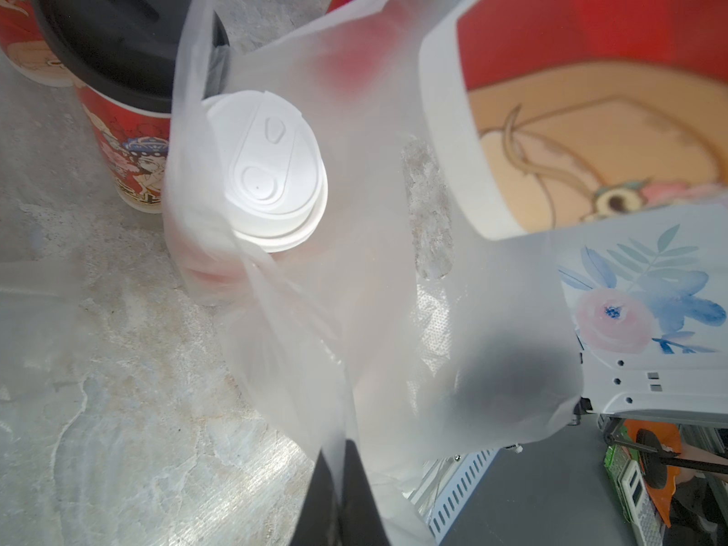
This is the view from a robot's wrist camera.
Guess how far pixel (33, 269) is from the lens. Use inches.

9 inches.

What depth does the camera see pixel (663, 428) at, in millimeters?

787 millimeters.

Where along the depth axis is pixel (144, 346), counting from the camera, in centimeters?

26 centimeters.

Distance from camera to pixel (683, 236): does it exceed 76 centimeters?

No.

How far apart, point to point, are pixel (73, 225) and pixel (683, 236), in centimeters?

80 centimeters.

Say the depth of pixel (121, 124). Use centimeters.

17 centimeters.

